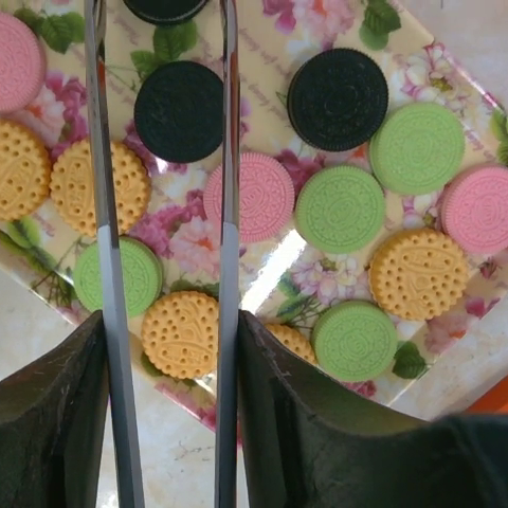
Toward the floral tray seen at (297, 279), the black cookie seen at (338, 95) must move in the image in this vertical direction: down.
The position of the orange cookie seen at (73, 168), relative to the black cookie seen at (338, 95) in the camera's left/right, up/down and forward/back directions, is 12.4 cm left, 3.2 cm down and 0.8 cm forward.
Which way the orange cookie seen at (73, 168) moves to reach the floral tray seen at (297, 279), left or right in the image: right.
